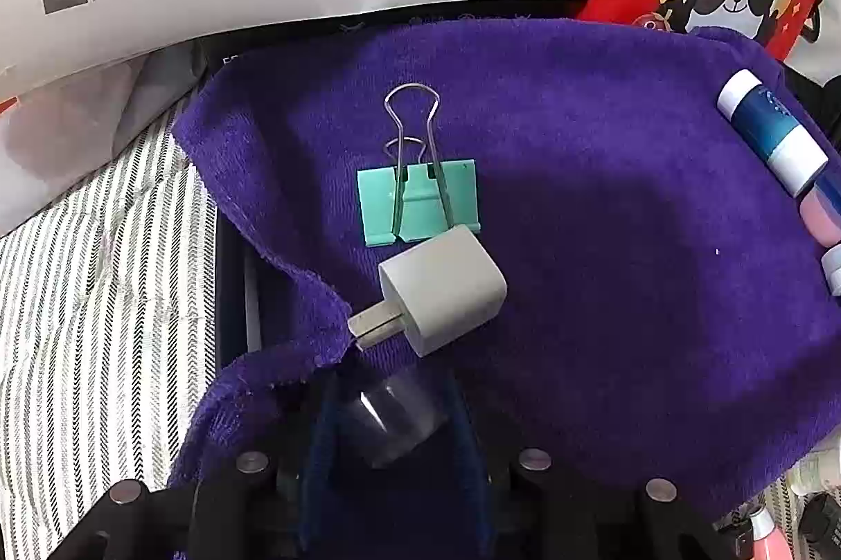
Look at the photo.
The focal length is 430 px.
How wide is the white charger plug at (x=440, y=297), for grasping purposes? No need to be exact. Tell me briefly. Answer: 1 inch or so.
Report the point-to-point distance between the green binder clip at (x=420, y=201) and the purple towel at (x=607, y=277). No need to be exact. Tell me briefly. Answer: About 3 inches, straight-line.
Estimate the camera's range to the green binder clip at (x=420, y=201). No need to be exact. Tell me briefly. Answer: About 6 inches from the camera.
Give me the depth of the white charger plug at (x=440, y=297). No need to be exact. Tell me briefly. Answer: Estimated at 4 inches.
